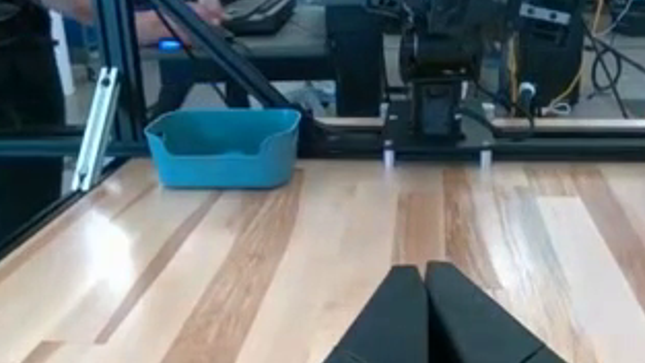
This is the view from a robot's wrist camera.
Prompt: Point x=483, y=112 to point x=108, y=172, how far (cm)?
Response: roughly 44.3cm

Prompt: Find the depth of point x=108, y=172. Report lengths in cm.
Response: Looks like 76.5cm.

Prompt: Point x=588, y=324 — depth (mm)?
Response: Maybe 431mm.

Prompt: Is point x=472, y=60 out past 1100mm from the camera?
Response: No.

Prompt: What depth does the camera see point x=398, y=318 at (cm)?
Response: It's about 8.4cm away.

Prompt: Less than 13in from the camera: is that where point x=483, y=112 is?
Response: No.

